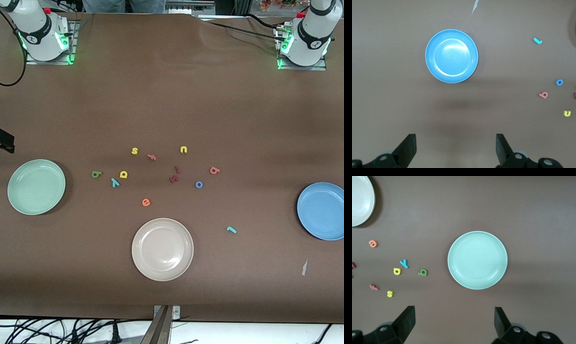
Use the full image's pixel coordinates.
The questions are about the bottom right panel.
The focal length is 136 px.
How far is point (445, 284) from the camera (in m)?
0.501
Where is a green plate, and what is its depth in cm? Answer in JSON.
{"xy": [477, 260], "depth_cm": 47.2}
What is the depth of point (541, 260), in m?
0.465
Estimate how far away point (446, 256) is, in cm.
48.3
